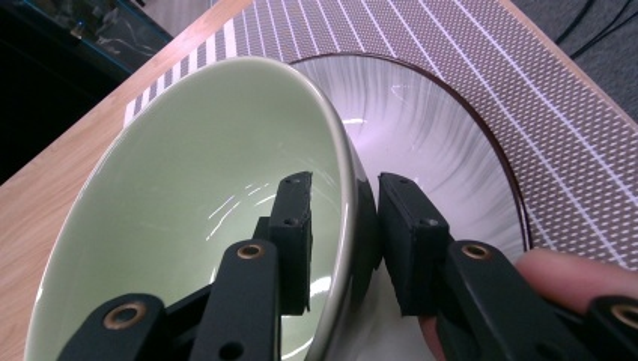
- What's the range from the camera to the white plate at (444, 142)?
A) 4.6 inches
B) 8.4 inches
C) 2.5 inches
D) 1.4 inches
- A) 4.6 inches
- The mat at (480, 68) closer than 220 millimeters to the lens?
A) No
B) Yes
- B) Yes
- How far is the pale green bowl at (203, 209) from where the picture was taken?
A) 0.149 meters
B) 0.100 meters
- A) 0.149 meters
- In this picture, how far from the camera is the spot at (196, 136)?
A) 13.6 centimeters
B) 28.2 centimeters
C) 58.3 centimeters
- A) 13.6 centimeters
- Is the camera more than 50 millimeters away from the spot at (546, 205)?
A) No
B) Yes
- B) Yes
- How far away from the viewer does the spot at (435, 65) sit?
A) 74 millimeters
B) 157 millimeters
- B) 157 millimeters
